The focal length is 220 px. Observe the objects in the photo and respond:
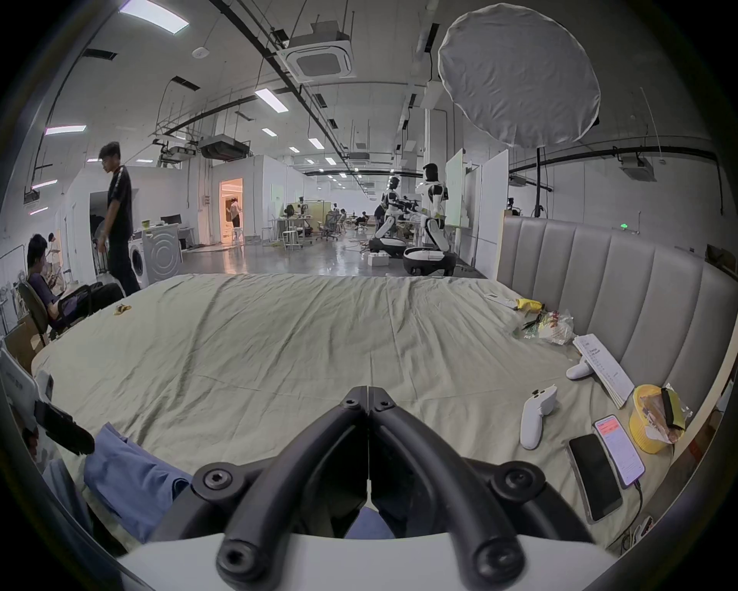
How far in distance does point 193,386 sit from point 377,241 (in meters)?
3.946

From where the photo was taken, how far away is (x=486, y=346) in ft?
1.583

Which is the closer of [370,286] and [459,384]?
[459,384]

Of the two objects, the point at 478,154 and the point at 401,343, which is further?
the point at 478,154

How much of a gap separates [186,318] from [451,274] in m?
2.905

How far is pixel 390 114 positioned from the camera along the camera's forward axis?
5.372 meters

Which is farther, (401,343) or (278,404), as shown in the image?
(401,343)

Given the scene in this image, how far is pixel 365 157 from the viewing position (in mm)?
6602

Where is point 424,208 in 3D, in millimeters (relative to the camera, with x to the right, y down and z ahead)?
(706, -1107, 2580)

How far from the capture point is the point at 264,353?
0.434 meters

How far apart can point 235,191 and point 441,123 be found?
267.52 inches

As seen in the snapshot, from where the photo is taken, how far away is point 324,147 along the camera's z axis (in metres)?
6.444

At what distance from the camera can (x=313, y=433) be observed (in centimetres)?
6.6

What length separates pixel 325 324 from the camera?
0.579 meters

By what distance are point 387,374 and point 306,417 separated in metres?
0.173

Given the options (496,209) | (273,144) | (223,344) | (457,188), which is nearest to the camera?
(223,344)

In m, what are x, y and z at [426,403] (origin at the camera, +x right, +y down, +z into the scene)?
(0.095, 0.180, 0.329)

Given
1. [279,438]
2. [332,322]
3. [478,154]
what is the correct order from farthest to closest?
[478,154], [332,322], [279,438]

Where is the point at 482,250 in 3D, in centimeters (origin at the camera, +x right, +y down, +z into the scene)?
(172.3, -69.0, 300.9)

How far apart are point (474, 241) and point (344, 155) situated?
590.2 cm

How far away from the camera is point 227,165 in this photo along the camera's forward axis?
18.112 feet

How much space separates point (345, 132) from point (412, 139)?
2.357 meters

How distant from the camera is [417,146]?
19.960 ft
